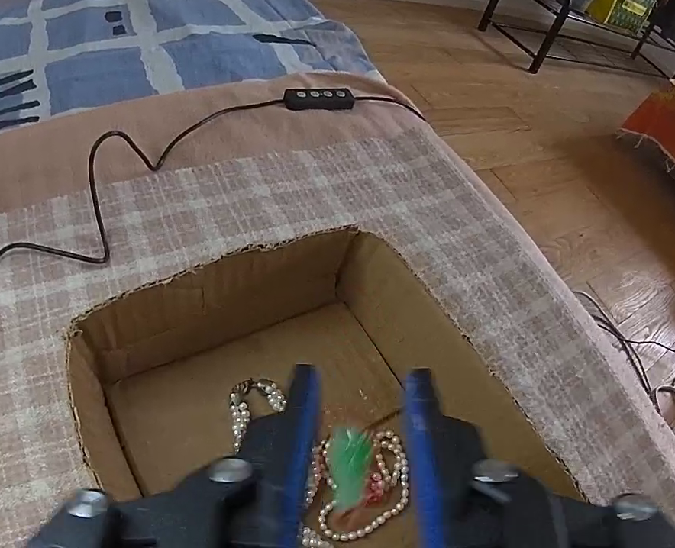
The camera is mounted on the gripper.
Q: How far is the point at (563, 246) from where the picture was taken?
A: approximately 92.1cm
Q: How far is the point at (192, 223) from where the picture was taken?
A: approximately 31.0cm
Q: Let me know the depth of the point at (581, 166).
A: approximately 116.0cm
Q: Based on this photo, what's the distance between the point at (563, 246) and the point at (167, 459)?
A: approximately 91.8cm
